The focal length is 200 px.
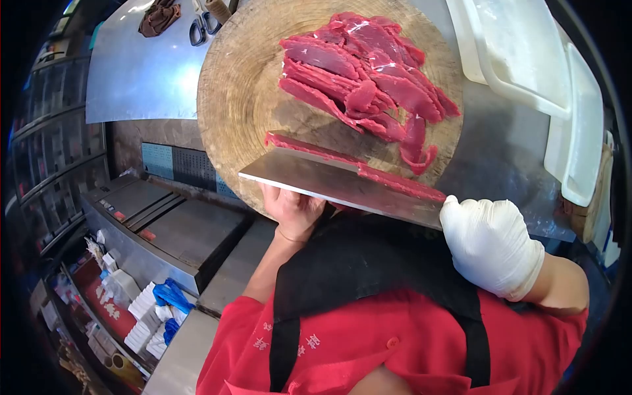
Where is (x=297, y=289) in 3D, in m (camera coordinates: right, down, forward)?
(-0.018, 0.090, 0.178)

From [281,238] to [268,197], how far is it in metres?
0.082

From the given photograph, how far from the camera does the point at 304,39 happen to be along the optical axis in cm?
19.9

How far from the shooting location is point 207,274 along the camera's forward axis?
73.9cm

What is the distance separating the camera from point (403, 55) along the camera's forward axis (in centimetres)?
18.9

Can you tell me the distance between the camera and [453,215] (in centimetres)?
14.3

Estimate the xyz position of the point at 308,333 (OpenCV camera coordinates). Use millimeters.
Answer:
(-7, 120, 146)

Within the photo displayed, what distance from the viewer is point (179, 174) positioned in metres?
1.417

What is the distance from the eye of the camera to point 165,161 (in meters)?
1.366

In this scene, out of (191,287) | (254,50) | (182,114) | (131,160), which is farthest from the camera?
(131,160)

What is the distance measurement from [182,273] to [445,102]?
0.993m

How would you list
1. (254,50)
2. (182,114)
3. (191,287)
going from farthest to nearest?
(191,287)
(182,114)
(254,50)

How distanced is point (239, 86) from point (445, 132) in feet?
0.999

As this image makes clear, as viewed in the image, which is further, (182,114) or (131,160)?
(131,160)

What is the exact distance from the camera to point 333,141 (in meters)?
0.271

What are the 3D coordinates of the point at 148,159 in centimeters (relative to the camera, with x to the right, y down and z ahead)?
(-155.9, -33.2, 137.7)

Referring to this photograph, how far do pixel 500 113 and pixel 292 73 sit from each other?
434 millimetres

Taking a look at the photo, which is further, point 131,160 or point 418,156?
point 131,160

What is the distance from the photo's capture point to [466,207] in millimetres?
143

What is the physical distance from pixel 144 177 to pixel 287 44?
6.738 feet

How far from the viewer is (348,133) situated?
0.863 ft

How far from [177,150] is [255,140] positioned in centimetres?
147.9

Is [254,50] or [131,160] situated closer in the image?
[254,50]
